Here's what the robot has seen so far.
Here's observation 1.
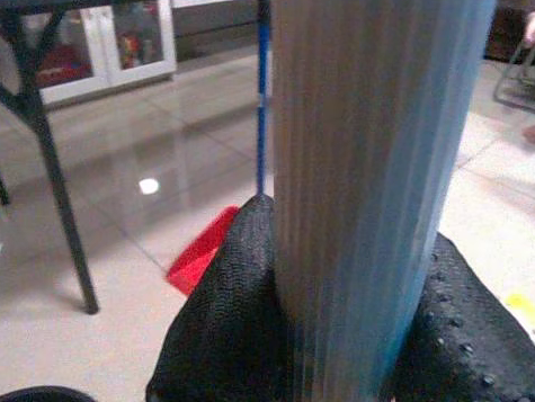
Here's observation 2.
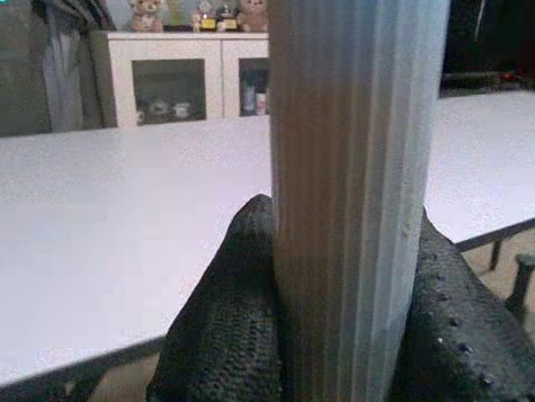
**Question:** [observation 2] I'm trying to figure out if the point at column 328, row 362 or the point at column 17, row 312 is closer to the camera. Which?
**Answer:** The point at column 328, row 362.

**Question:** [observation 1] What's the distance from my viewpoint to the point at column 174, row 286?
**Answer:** 115.3 centimeters.

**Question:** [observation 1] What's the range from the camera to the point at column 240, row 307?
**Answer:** 6.5 centimeters.

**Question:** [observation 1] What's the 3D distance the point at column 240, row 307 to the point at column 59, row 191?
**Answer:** 92.3 centimeters.

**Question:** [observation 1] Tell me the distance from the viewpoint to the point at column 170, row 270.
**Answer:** 115.6 centimeters.

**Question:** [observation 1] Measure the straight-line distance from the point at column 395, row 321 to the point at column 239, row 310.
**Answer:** 2.1 centimeters.

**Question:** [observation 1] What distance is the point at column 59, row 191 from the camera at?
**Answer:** 89.7 centimeters.

